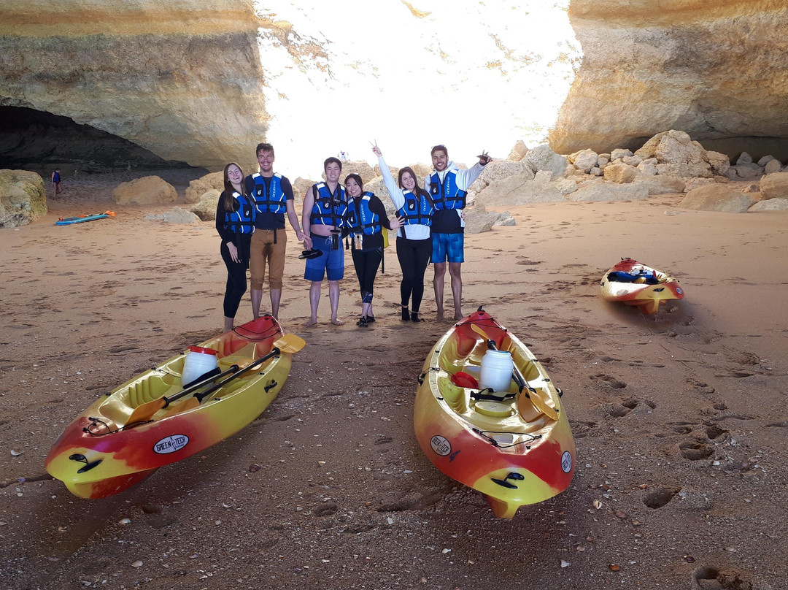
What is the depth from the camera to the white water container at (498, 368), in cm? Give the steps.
Edge pixels: (496, 350), (496, 392)
Actual size parallel to the image plane ≈ 25.3 cm
Size in pixels = 392 − 350 = 42 px
Focal length ≈ 560 px
Distance from the camera = focal length × actual size ÷ size in pixels = 560 × 25.3 ÷ 42 = 337.3 cm
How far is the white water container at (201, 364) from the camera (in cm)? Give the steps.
Edge pixels: (189, 346), (189, 383)
Actual size parallel to the image plane ≈ 24.2 cm
Size in pixels = 383 − 346 = 37 px
Distance from the camera = focal length × actual size ÷ size in pixels = 560 × 24.2 ÷ 37 = 366.3 cm
